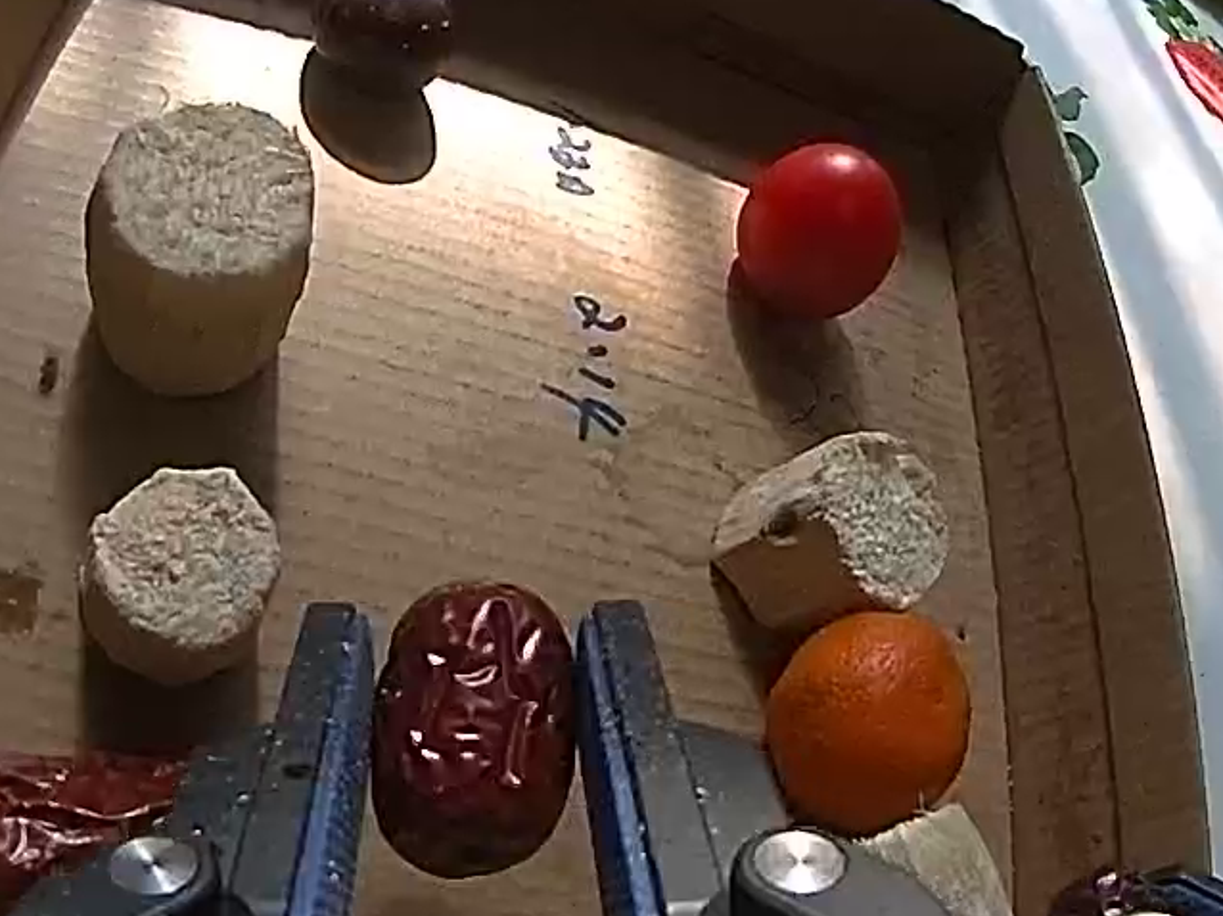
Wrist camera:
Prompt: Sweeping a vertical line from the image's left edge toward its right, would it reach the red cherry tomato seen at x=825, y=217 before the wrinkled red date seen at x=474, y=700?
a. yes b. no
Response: b. no

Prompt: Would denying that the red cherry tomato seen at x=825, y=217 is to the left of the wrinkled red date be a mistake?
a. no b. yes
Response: a. no

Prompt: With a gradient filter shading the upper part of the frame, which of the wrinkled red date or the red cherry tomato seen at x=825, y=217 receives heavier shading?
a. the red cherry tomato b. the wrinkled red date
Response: a. the red cherry tomato

